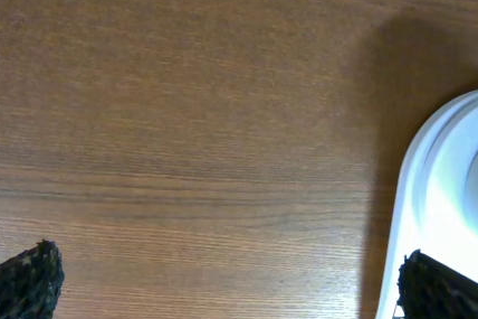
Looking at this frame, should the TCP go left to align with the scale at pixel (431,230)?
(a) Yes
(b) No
b
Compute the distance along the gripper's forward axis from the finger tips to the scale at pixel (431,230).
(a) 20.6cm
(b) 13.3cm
b
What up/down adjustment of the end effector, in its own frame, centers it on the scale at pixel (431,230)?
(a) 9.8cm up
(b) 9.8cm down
b
